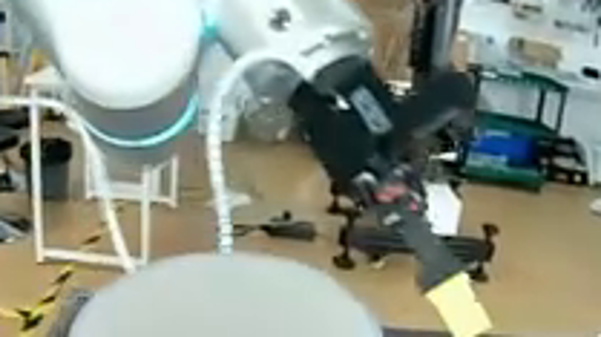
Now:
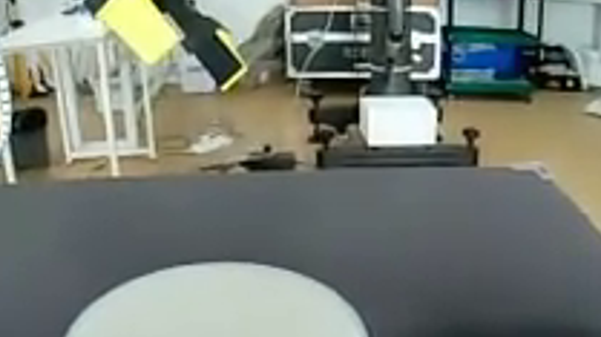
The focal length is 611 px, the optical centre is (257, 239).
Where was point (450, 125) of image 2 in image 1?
[469, 217]
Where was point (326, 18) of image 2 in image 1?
hidden
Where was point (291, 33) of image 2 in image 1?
hidden
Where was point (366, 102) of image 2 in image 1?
hidden
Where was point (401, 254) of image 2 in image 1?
out of view
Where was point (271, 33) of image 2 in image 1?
hidden
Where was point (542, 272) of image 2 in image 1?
out of view
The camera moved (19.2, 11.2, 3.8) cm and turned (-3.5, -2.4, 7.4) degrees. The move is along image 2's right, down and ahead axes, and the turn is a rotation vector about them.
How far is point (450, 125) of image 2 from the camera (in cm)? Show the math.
In image 1: (469, 217)
Lens distortion: too large to triangulate
Depth by eye ≈ 326.3 cm
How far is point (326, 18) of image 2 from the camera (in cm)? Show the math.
In image 1: hidden, so can't triangulate
Depth by eye ≈ 356.9 cm
